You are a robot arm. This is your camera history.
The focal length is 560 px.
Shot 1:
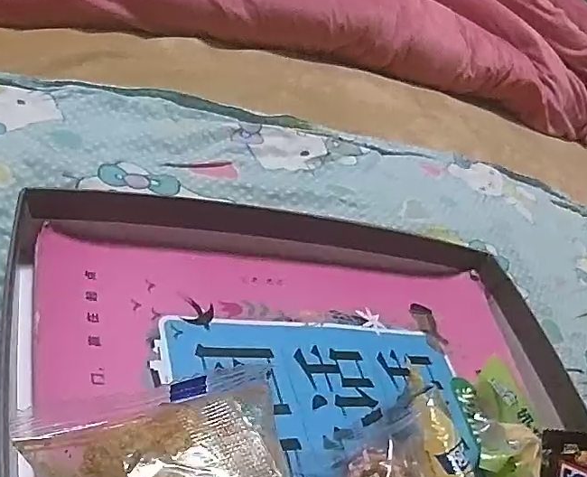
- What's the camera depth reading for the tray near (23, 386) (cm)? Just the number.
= 18.9
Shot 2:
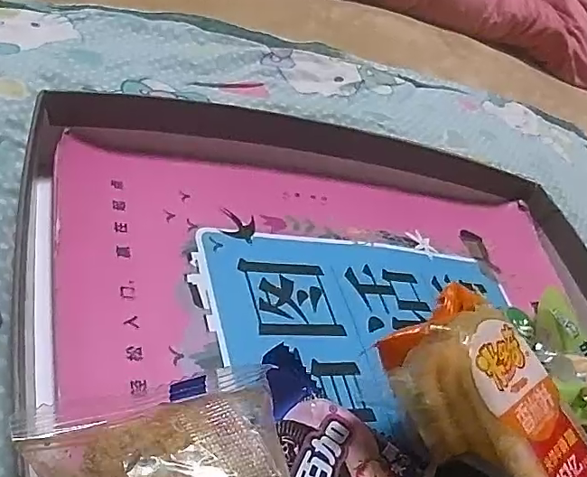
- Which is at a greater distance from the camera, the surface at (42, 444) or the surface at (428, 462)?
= surface at (428, 462)
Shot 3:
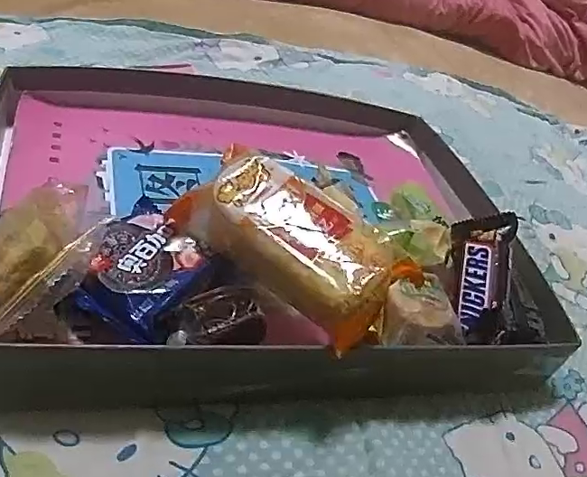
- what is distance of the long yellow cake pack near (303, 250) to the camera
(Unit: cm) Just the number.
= 21.0
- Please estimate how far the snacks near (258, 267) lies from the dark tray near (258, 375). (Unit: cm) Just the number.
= 4.2
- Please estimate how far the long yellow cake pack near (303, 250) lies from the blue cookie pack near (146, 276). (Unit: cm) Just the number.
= 6.2
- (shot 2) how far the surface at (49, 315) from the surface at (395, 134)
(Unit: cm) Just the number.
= 27.7
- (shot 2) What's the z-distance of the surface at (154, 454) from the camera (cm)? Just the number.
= 9.8
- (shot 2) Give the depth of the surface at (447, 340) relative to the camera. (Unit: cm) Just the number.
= 14.0
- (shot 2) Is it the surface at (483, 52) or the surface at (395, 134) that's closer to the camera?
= surface at (395, 134)
